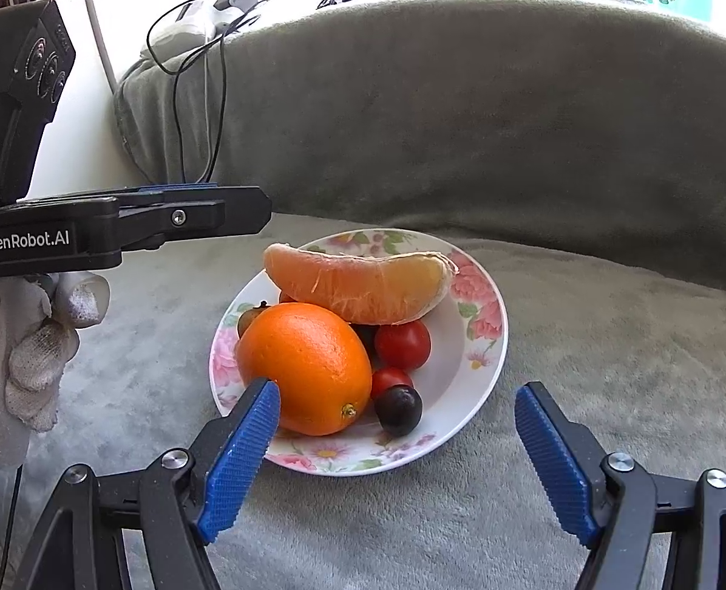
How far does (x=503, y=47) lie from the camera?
0.20 meters

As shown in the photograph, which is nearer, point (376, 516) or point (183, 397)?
point (376, 516)

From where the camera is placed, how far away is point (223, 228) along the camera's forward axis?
0.13m

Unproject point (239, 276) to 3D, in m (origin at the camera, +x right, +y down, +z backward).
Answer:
(-0.111, -0.016, -0.322)

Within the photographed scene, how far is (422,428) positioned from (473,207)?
0.20m

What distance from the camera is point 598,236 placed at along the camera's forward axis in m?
0.25

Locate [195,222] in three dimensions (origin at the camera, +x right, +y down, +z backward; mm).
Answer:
(-59, -25, -120)

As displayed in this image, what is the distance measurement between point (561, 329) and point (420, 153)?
178 mm

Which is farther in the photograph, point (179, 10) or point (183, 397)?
point (179, 10)

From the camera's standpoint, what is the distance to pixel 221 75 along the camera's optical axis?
12.35 inches

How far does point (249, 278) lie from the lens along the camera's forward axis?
317mm

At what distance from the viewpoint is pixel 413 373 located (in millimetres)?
214

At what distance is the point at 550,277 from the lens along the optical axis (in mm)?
247

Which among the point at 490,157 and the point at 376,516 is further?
the point at 490,157

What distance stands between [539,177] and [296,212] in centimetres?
26.1

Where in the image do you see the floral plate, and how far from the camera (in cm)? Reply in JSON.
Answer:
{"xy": [485, 339], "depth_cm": 19.4}

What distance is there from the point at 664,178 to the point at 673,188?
0.01m

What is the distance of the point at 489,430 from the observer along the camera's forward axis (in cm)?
18.1
